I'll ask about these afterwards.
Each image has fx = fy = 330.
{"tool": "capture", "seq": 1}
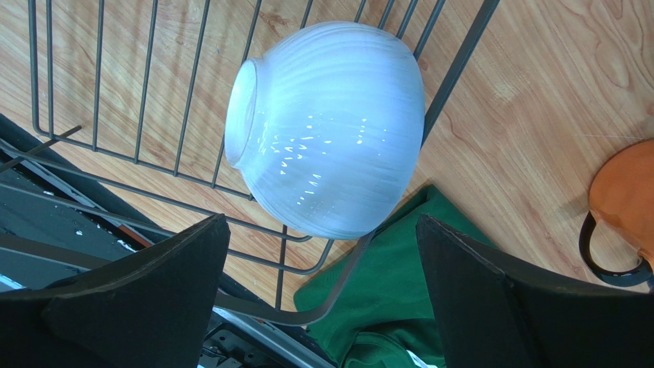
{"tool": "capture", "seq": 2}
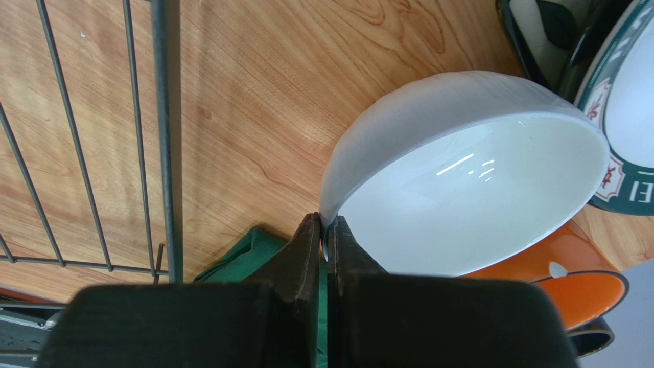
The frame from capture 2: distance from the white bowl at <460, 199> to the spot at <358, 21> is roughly 10.8 centimetres
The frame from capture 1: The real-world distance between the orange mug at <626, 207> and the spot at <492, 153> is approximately 10.2 centimetres.
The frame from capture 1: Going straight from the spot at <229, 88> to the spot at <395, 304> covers 24.3 centimetres.
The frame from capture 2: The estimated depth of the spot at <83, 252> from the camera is 26.0 centimetres.
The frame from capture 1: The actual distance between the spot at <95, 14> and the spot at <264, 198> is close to 19.0 centimetres.
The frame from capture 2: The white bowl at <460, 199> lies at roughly 18.2 centimetres from the camera.
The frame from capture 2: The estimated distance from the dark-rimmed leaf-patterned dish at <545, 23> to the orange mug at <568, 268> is 12.5 centimetres.
